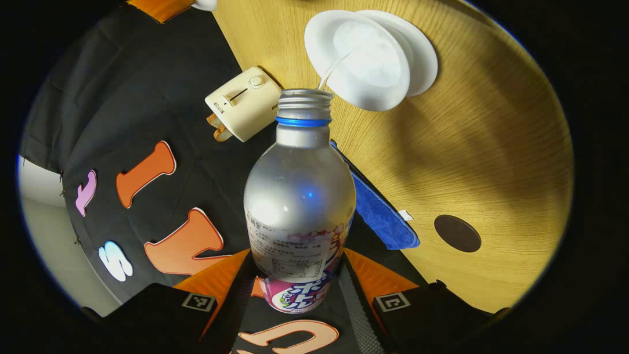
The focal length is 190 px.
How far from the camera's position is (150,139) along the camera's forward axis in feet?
1.346

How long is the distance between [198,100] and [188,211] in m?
0.391

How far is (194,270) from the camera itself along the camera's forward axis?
381mm

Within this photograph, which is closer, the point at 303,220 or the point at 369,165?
the point at 303,220

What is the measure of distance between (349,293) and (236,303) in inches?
2.60

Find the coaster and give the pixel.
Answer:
(457,233)

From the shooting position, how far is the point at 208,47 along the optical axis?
1.419 feet

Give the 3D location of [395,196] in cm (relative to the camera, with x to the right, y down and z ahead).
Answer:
(14.0, 3.8, 29.8)

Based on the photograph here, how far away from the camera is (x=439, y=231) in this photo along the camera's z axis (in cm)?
24.0

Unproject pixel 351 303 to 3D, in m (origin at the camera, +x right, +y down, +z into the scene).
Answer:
(0.024, 0.082, 0.082)

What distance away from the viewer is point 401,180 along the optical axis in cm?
25.0

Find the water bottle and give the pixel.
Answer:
(299, 195)

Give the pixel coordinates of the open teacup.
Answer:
[368,60]

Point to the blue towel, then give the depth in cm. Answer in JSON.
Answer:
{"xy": [380, 213], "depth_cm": 35.5}

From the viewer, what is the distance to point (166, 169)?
436 mm

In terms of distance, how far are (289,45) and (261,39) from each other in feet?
0.303

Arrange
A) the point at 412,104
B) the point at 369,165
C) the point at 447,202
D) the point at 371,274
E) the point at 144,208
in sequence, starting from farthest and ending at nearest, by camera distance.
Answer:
the point at 144,208 → the point at 369,165 → the point at 447,202 → the point at 412,104 → the point at 371,274

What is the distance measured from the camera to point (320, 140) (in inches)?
3.37

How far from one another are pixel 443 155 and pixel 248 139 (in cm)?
46.9

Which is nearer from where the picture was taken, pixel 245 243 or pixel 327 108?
pixel 327 108

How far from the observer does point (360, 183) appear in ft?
1.131
